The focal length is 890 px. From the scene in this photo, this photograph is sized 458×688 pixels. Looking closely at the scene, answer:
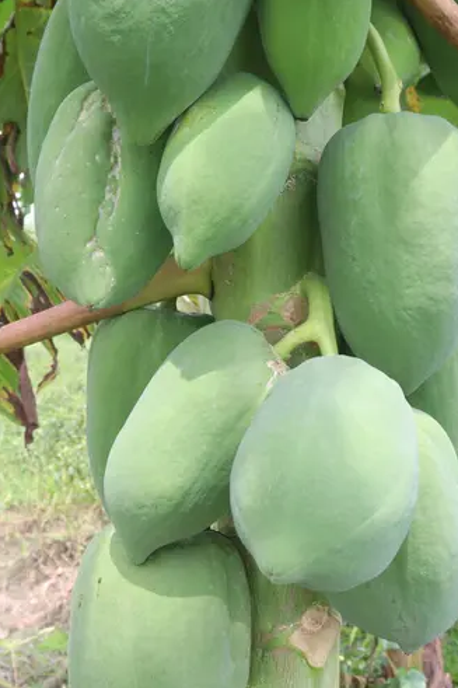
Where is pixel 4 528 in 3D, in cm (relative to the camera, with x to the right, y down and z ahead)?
(-85, 70, 337)

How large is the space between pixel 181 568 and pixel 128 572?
0.11 ft

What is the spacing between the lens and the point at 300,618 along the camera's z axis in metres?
0.56

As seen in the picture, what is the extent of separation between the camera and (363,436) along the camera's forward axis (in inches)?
17.3

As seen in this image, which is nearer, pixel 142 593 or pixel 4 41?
pixel 142 593

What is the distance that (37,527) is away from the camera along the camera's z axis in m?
3.39

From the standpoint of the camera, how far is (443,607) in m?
0.52

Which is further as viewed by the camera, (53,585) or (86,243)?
(53,585)

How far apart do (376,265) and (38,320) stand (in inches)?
9.3

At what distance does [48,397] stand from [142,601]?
177 inches

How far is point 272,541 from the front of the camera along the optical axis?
435mm

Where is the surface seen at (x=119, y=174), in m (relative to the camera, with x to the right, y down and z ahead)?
(-0.06, -0.10, 0.52)

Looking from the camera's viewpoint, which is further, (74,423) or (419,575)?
(74,423)

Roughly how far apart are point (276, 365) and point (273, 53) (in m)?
0.18

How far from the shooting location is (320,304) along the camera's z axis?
0.54 m

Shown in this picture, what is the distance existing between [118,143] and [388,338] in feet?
0.65

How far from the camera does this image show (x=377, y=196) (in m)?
0.51

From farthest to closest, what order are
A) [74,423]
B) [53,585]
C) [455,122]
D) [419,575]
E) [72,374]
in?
[72,374], [74,423], [53,585], [455,122], [419,575]

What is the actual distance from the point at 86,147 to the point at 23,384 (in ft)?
3.66

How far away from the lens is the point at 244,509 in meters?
0.44

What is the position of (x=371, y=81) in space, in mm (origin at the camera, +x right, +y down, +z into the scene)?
(97, -177, 604)

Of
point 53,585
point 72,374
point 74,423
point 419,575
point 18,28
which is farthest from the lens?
point 72,374

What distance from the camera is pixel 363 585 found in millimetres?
508
